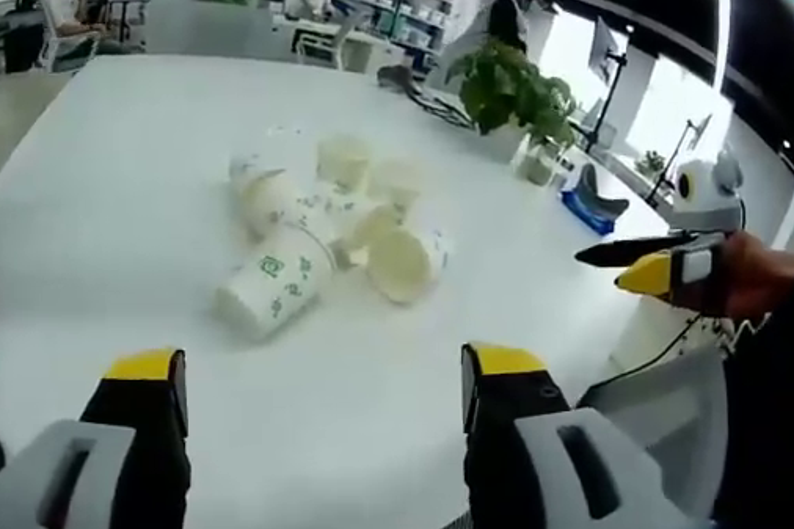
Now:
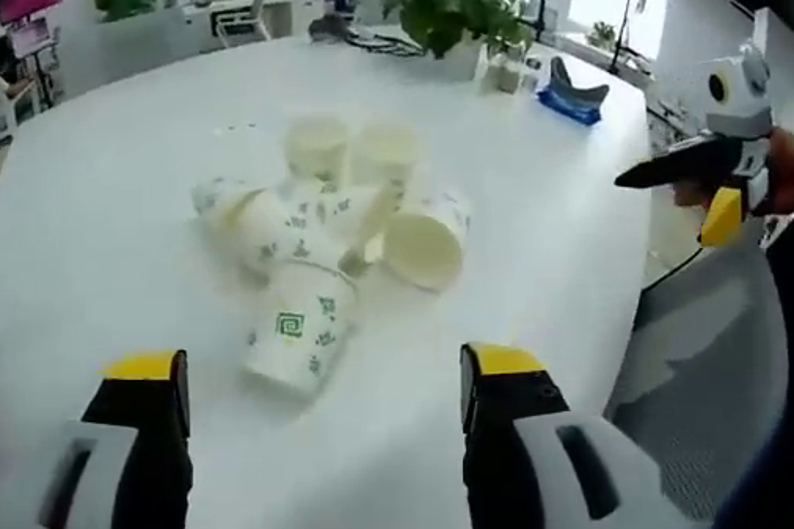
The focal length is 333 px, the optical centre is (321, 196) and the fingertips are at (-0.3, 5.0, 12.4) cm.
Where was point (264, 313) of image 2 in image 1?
[254, 254]
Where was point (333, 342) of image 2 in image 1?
[298, 297]
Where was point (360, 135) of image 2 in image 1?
[382, 163]
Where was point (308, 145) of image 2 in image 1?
[335, 152]
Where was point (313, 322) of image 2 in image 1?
[289, 272]
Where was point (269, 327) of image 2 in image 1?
[253, 265]
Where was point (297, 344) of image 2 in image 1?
[270, 282]
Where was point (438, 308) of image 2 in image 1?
[398, 319]
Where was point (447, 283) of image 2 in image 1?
[413, 303]
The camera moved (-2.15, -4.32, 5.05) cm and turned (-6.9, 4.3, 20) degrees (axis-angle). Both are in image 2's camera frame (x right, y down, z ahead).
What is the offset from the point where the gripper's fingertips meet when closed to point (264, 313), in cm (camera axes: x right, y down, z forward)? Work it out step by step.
In image 1: (254, 254)
Lens distortion: small
With the camera's turn undone = (254, 254) rotated by (6.9, -4.3, -20) degrees = (247, 238)
Parallax in y = 238 - 313 = -75 px
Pixels from centre = 238 - 196 = 42 px
Depth = (focal length · move down - pixels from centre · move ahead) / parallax = (333 · (-4.32) - 42 · 5.05) / (-75) = (-1438.56 - 212.1) / (-75) = -1650.66 / (-75) = 22.0 cm
Right of the camera ≈ -4.0 cm
Down from the camera ≈ 8.1 cm
From the fingertips = (right, down, depth) - fingertips = (-4.0, 8.1, 22.0) - (-0.3, 5.0, 12.4) = (-3.7, 3.1, 9.6) cm
Would the fingertips close on that exact spot? no
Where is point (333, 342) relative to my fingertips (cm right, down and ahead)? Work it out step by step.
In image 1: (298, 297)
Lens distortion: too large to triangulate
Depth ≈ 20.3 cm
Right of the camera ≈ 0.8 cm
Down from the camera ≈ 9.6 cm
From the fingertips = (right, down, depth) - fingertips = (0.8, 9.6, 20.3) - (-0.3, 5.0, 12.4) = (1.1, 4.6, 7.9) cm
Would the fingertips close on that exact spot? no
